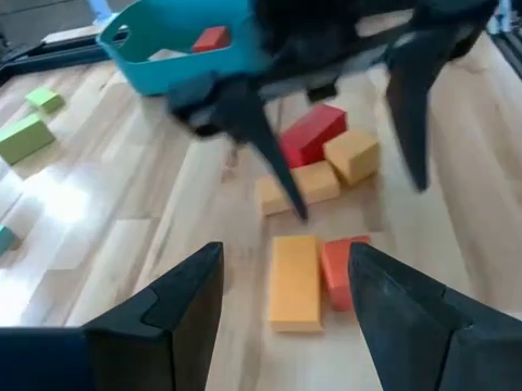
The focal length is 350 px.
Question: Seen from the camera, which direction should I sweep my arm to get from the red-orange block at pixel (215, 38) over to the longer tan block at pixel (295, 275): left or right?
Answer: right

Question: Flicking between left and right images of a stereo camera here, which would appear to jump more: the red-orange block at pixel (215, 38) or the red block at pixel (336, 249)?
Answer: the red block

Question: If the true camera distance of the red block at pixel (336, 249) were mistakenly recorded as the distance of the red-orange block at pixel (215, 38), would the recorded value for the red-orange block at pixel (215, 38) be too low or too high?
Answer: too low

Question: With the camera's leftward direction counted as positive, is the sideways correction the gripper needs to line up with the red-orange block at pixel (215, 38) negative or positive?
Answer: positive

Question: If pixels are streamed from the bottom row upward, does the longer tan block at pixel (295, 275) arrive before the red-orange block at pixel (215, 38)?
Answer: yes

